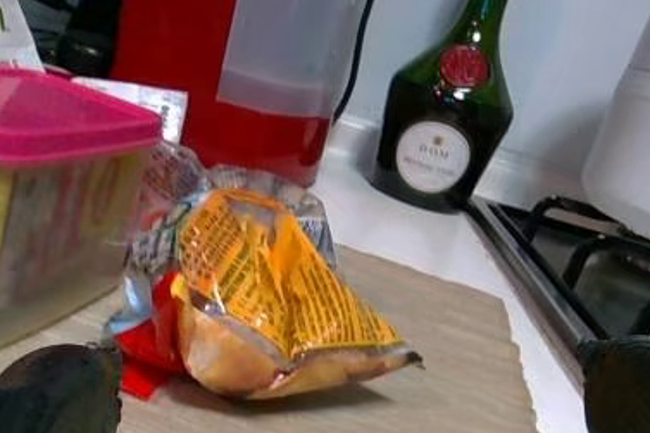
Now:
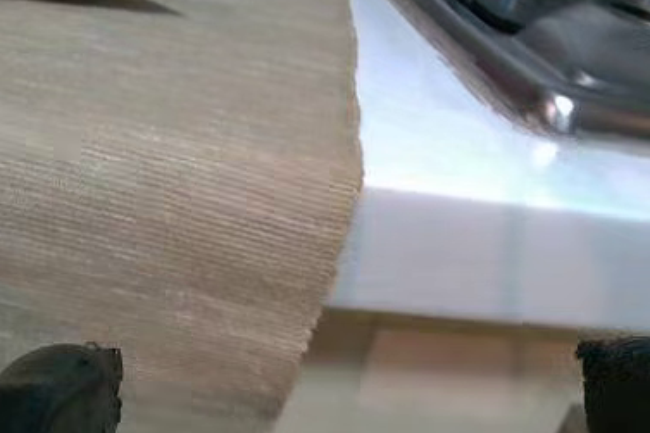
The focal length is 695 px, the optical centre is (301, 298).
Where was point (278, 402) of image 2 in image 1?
out of view
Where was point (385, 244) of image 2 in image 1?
out of view
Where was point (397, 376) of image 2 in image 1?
out of view
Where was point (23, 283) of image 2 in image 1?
out of view
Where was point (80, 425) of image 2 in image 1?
on the gripper
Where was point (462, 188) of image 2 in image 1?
out of view
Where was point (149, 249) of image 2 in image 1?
out of view
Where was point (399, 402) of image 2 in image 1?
out of view
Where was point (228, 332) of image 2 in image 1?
out of view
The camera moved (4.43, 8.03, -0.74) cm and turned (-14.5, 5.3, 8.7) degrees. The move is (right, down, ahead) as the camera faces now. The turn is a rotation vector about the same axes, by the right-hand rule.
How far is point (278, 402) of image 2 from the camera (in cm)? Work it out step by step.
Match in image 1: out of view, so can't triangulate
Depth ≈ 17.6 cm
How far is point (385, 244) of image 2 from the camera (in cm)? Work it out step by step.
Match in image 1: out of view, so can't triangulate
Depth ≈ 17.2 cm
